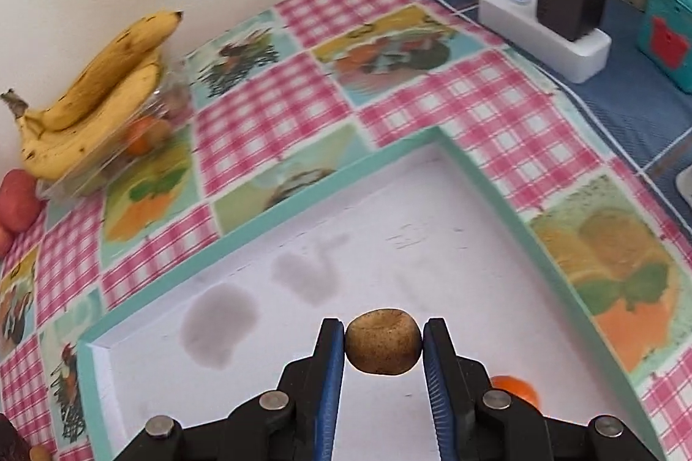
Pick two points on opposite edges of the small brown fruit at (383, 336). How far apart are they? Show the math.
Physical size ≈ 2.2 cm
Endpoints: (383, 309), (383, 374)
Size in pixels = 374 − 309 = 65 px
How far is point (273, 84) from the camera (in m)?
0.30
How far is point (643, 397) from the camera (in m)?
0.15
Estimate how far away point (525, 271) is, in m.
0.19
